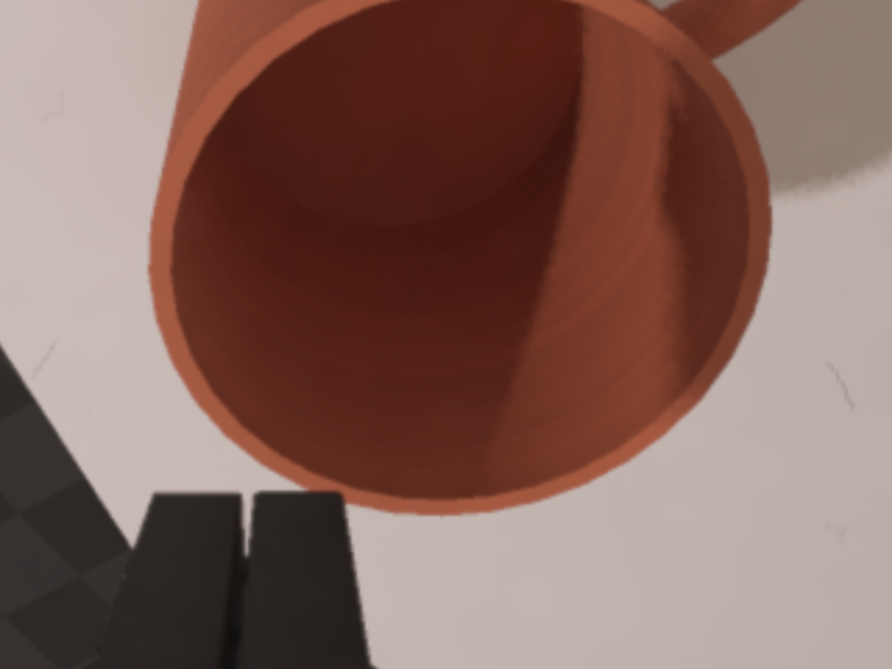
the point at x=238, y=59 in-plane gripper correction = left 0.4 cm / up 3.7 cm
required end effector move to reach the point at x=745, y=57 = right 9.7 cm / up 0.5 cm / forward 14.9 cm
the mug at x=472, y=171 axial distance ahead of gripper = 14.2 cm
fingertip-to-point at x=475, y=241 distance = 13.6 cm
TCP advance needed to reach the point at x=238, y=59 = 4.8 cm
